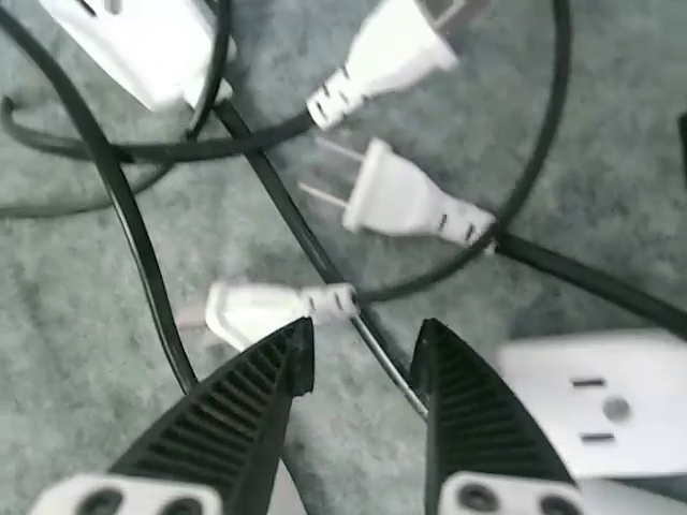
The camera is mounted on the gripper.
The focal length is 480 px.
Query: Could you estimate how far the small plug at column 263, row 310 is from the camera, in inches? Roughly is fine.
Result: I'd estimate 5in.
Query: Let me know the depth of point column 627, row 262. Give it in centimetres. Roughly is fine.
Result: Depth: 12cm.
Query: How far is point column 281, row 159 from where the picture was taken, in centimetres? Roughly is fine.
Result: Its depth is about 14cm.
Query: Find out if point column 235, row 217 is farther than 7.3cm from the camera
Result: Yes
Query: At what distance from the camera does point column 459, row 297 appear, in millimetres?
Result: 133mm or so.
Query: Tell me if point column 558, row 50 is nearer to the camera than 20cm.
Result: Yes
